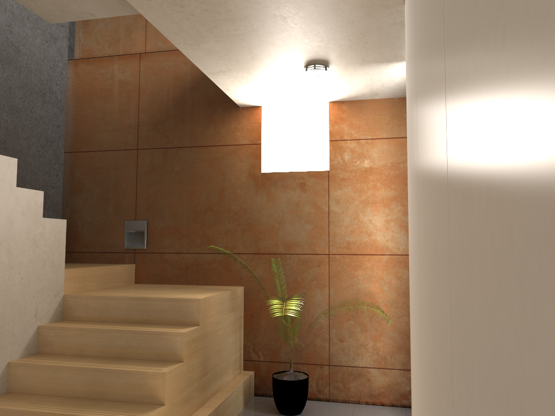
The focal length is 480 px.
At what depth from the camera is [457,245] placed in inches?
28.7

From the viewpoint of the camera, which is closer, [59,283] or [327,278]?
[59,283]

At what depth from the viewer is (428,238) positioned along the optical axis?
1.24 m

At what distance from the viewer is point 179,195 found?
4403 millimetres

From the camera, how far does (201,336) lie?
3.24m

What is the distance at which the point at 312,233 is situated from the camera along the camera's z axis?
4.10m

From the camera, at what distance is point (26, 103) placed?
13.9 feet

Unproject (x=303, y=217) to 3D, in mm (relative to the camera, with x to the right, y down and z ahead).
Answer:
(226, 82, 4130)

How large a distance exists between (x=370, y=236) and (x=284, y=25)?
195cm

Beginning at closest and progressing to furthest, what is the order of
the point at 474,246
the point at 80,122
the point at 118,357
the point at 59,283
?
the point at 474,246 → the point at 118,357 → the point at 59,283 → the point at 80,122

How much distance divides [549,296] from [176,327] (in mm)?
3028

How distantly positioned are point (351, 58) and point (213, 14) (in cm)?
103

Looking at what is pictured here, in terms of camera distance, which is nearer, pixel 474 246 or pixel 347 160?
pixel 474 246

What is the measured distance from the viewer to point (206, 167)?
4363mm

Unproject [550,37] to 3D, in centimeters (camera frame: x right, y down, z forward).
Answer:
(17, -11, 30)

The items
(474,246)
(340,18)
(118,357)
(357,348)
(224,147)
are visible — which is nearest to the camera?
(474,246)

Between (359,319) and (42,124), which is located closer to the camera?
(359,319)

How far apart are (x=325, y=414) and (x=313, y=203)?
1.67m

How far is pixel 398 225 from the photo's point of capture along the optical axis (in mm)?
3948

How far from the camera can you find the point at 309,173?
415 centimetres

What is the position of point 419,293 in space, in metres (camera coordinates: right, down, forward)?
(0.48, 0.29, 1.63)

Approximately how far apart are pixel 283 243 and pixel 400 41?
193 cm

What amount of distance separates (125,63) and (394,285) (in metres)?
3.24
